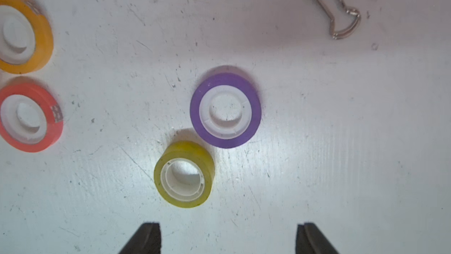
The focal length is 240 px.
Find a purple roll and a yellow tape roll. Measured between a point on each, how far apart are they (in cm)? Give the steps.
Purple roll: at (226, 134), depth ≈ 19.4 cm
Yellow tape roll: at (185, 169), depth ≈ 20.8 cm
Gap in the image plane ≈ 4.7 cm
Depth gap = 20.8 - 19.4 = 1.4 cm
Straight-line distance = √(gap in the image plane² + depth gap²) = √(4.7² + 1.4²) = 4.9 cm
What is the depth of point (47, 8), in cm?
18.3
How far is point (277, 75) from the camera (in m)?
0.185
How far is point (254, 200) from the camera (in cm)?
21.2
